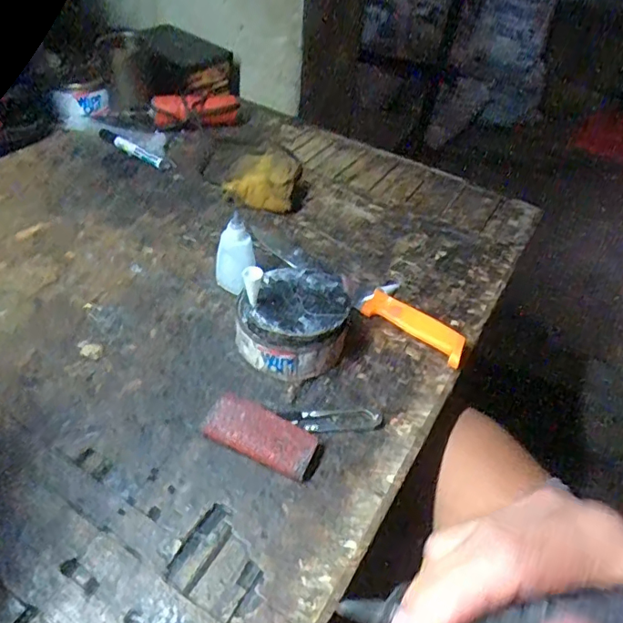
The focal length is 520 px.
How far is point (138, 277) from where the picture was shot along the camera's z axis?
0.570m

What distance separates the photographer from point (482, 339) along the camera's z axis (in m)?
0.541

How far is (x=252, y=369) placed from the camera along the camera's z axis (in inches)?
19.07

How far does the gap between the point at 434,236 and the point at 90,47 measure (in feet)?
1.965

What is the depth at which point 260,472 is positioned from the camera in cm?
41.1

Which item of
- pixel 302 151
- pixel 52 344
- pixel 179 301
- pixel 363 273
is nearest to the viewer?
pixel 52 344

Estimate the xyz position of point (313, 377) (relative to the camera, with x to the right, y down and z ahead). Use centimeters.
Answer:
(0.2, 6.2, 49.0)

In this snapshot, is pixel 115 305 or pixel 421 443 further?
pixel 115 305

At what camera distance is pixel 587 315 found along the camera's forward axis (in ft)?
1.504

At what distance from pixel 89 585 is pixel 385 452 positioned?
0.238m

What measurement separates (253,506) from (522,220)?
0.533 m

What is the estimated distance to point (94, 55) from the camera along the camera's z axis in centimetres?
80.1

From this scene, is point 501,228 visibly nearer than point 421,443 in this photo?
No

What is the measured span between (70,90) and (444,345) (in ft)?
2.285

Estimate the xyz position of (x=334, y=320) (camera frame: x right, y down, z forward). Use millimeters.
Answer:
(21, 8, 461)

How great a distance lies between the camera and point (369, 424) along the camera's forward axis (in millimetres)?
454

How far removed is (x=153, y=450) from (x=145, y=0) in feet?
2.868

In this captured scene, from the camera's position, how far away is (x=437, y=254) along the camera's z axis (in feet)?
2.123

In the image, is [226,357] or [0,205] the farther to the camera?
[0,205]

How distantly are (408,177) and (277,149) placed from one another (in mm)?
206

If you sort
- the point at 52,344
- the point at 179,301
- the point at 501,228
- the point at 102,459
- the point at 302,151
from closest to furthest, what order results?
1. the point at 102,459
2. the point at 52,344
3. the point at 179,301
4. the point at 501,228
5. the point at 302,151

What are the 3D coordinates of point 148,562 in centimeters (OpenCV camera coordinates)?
(-11.2, 17.3, 36.0)

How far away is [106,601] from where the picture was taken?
1.118 ft
